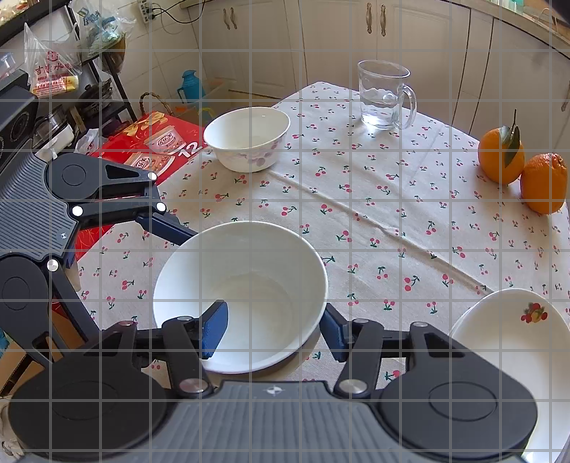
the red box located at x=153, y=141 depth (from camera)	19.4 in
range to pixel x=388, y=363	7.5 in
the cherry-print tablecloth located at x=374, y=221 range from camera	10.9 in
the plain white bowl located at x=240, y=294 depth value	6.8 in
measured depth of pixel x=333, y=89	19.4 in
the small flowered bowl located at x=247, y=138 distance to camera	14.5 in
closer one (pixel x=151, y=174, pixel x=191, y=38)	pixel x=151, y=174
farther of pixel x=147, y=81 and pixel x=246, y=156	pixel x=147, y=81
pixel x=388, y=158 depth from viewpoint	13.5 in
